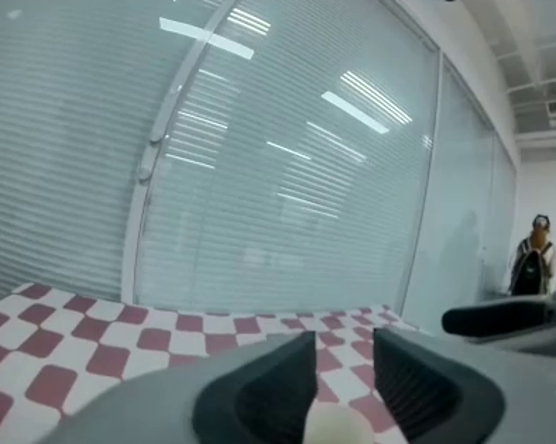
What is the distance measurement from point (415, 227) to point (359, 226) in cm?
36.4

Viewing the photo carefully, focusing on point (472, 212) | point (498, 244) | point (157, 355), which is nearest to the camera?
point (157, 355)

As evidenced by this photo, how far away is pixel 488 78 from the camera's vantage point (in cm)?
115.1

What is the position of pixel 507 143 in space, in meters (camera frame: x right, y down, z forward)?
(2.407, -0.930, 1.376)

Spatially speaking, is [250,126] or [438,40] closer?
[250,126]

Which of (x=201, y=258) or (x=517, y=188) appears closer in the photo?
(x=201, y=258)

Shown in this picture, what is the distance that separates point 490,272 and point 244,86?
243.8cm

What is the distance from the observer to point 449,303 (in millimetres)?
1076

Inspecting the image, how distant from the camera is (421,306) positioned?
94.4 centimetres

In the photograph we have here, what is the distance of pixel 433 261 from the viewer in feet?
3.123

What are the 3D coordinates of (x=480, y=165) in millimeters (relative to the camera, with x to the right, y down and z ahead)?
(1503, -463, 1121)

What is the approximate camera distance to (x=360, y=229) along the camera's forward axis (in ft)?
2.487

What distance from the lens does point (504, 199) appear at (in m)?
1.396

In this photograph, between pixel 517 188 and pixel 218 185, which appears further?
pixel 517 188

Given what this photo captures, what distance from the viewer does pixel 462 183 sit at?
1021 mm

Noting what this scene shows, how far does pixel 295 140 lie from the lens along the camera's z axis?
2.149 feet

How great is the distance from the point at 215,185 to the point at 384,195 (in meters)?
0.634

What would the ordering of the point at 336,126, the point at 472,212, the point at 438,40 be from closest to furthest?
the point at 336,126
the point at 438,40
the point at 472,212

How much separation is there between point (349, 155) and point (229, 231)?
48.5 centimetres

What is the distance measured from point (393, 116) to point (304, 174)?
519 millimetres

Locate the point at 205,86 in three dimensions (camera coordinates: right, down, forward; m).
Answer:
(-0.218, -0.370, 0.552)

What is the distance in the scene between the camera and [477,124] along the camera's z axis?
42.67 inches

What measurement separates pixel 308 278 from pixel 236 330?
0.294m
